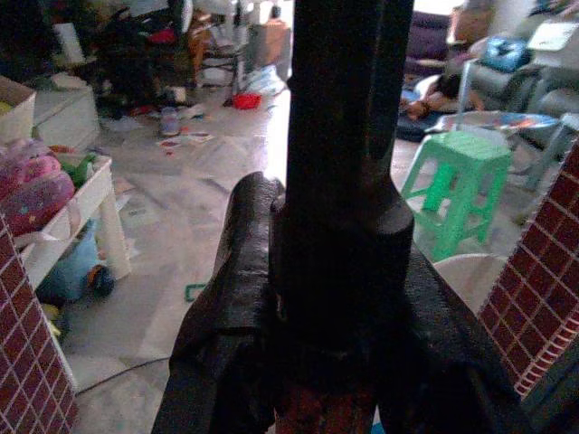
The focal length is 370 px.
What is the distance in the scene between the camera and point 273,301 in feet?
0.20

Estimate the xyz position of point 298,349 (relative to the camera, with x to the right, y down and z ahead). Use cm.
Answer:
(0.1, 2.2, 6.0)

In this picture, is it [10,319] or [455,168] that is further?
[455,168]

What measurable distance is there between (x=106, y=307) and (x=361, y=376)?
93.2cm

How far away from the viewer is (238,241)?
0.07m

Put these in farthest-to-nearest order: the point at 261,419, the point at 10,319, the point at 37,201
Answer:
1. the point at 37,201
2. the point at 10,319
3. the point at 261,419

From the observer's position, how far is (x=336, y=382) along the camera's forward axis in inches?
2.41

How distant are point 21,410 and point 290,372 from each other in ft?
1.82

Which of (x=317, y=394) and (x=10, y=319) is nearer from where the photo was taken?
(x=317, y=394)

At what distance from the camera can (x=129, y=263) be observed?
0.94 m

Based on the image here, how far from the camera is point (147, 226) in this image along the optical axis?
103.6cm

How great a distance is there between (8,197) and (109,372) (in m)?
0.40

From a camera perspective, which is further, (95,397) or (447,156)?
(447,156)

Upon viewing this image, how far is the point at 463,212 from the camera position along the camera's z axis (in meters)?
0.96

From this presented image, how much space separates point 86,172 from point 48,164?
0.16 metres

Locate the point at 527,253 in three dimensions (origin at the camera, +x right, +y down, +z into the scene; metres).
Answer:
(0.299, 0.048, 0.470)

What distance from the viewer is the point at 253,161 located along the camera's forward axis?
4.573ft

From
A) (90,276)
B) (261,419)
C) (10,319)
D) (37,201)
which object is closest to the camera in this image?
(261,419)

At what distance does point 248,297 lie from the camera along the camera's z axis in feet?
0.19

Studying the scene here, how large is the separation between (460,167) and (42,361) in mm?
958

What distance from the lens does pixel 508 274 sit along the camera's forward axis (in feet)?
1.64

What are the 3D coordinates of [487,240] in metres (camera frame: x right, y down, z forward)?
(0.582, 0.072, 1.109)
